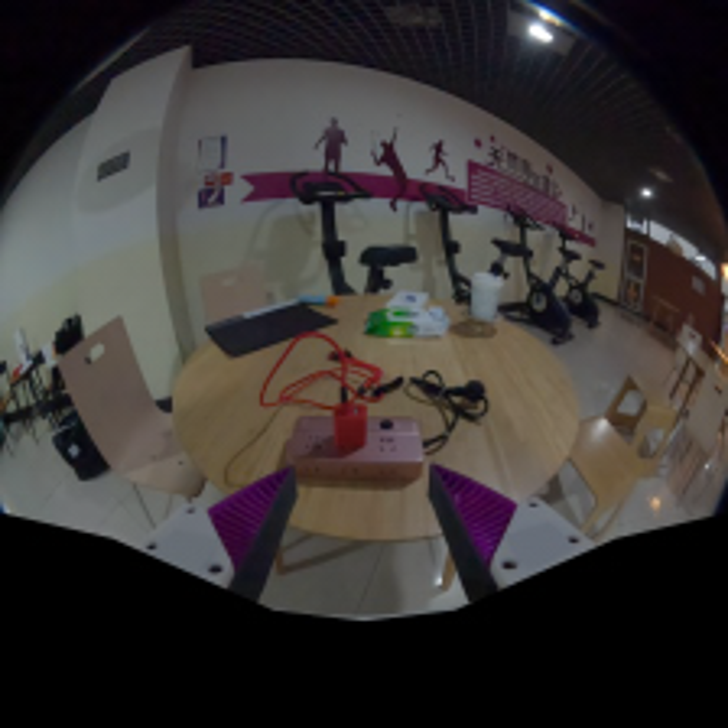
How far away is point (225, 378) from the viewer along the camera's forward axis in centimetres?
51.6

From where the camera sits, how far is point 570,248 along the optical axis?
3.827m

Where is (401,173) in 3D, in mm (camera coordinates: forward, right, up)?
(2089, 326, 1666)

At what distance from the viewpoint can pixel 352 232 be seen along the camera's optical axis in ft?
7.149

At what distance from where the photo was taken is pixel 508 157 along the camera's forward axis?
2476 mm

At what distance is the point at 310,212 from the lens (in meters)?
1.959

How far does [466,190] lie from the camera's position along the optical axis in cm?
244.2

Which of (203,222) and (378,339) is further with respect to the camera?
(203,222)

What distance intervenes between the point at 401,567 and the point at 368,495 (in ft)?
2.779

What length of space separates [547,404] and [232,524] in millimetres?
525

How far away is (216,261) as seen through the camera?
1829 mm

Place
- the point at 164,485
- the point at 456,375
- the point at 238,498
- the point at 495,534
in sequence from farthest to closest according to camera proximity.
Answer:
the point at 164,485 → the point at 456,375 → the point at 238,498 → the point at 495,534

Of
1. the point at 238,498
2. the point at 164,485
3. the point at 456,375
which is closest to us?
the point at 238,498

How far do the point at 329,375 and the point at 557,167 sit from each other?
5188 mm

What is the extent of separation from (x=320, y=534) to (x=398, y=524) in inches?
3.26

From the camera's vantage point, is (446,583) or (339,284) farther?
(339,284)

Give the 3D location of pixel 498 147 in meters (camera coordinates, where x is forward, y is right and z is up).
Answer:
(2.354, 1.620, 2.591)

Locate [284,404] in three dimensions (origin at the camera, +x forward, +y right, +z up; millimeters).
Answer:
(452, -131, -68)

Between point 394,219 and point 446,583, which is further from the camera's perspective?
point 394,219

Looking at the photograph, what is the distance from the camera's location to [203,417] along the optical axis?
0.408 m

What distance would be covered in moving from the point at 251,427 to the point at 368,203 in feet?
7.357

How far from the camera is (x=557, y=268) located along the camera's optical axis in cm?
257.7

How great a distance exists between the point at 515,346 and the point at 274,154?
2063 millimetres
